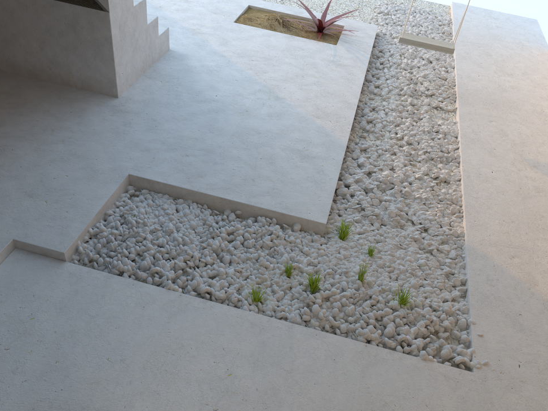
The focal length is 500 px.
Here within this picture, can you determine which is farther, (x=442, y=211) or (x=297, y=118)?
(x=297, y=118)

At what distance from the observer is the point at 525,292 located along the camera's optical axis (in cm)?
268

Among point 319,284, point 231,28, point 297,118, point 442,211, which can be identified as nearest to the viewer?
point 319,284

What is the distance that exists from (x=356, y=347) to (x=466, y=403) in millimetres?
526

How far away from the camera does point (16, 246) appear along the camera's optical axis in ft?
8.11

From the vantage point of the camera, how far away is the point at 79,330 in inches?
84.7

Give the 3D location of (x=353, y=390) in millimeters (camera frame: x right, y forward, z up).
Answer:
(344, 2078, -797)

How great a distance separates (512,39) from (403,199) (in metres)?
3.71

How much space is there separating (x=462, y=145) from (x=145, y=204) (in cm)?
241

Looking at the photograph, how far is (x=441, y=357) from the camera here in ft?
7.54

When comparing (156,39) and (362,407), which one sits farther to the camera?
(156,39)

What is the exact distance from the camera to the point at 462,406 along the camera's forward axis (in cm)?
208

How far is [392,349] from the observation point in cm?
234

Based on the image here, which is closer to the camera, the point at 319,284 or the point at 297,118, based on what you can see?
the point at 319,284

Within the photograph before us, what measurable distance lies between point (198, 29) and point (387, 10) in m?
2.51

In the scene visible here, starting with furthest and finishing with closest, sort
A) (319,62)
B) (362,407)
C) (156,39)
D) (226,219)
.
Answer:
(319,62), (156,39), (226,219), (362,407)

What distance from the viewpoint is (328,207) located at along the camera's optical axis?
294cm

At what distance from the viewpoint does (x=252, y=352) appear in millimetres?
2172

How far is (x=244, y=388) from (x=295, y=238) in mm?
994

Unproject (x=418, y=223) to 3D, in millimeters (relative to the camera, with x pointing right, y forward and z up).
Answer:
(894, 3078, -113)

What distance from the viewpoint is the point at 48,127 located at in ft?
10.6

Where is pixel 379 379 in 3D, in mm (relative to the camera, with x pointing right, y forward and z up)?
(466, 2139, -767)

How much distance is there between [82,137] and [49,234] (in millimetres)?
890
